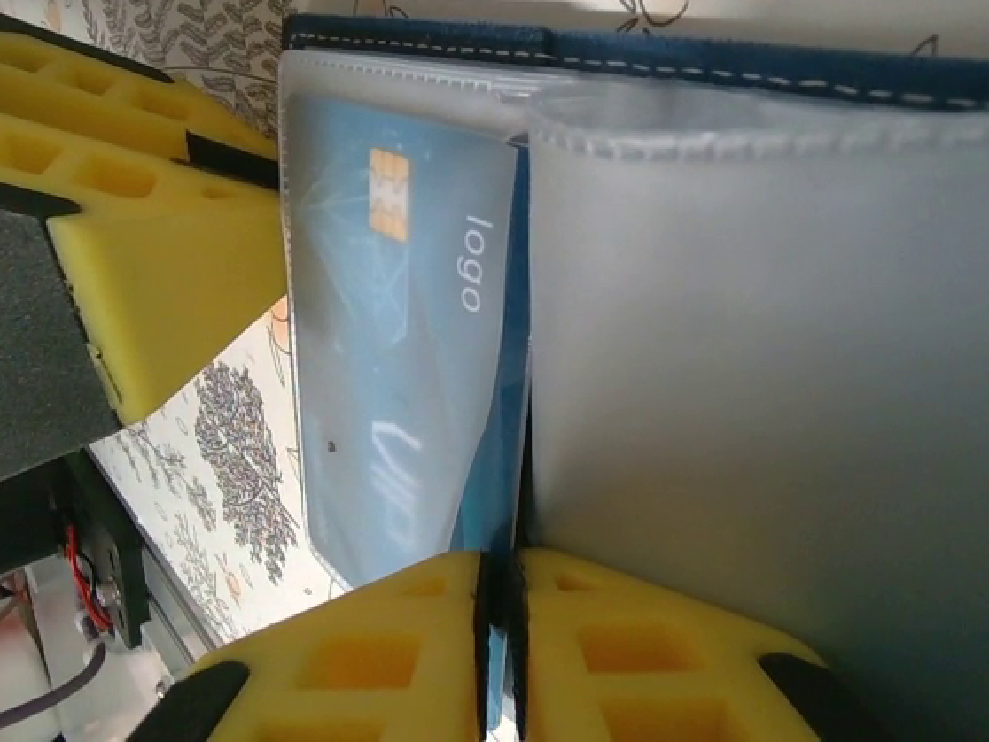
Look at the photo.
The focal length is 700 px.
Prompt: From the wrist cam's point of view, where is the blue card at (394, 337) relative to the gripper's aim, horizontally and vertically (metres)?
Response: left: 0.01 meters; up: 0.03 meters

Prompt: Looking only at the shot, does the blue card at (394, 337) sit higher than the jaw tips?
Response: yes

